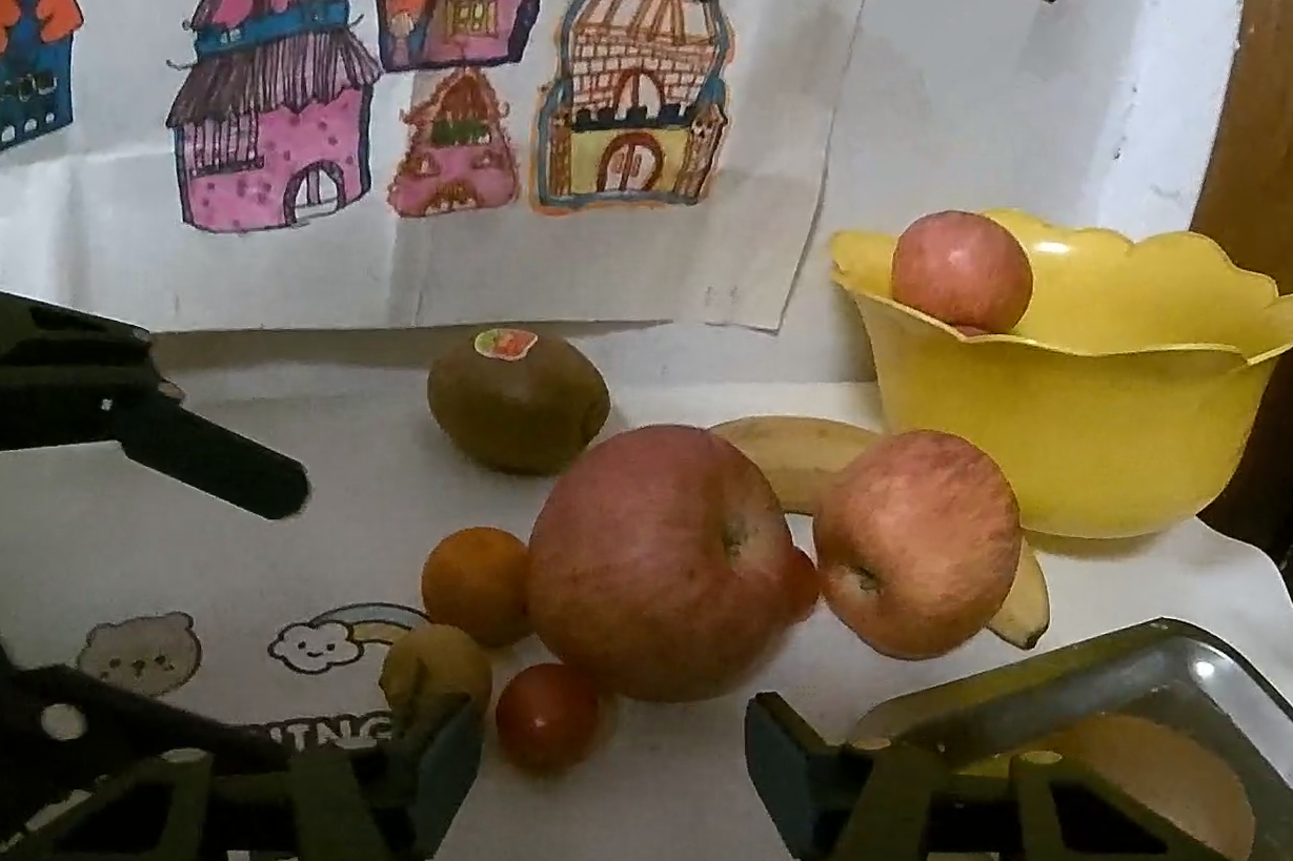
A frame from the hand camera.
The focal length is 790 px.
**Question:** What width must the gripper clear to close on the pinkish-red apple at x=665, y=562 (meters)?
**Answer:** 0.068 meters

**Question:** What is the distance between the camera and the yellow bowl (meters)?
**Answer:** 0.214 meters

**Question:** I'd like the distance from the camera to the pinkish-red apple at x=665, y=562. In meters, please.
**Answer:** 0.175 meters

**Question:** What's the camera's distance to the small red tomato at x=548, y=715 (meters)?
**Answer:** 0.178 meters

